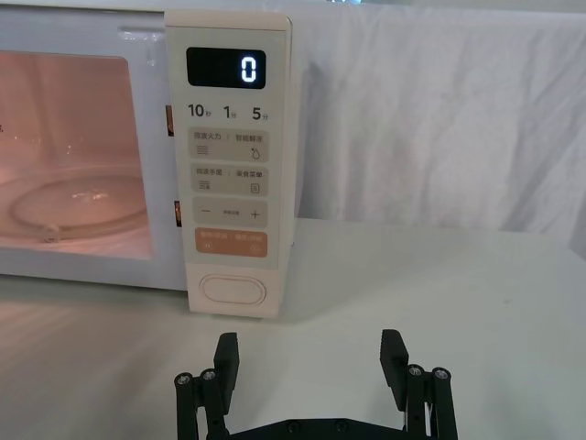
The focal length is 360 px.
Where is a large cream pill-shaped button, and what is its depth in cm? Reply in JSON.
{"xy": [232, 290], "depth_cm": 30.8}
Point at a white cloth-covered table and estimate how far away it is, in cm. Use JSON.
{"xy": [439, 302], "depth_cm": 37.8}
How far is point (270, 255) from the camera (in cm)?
29.1
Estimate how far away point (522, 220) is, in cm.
60.8
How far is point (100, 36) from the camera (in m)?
0.23
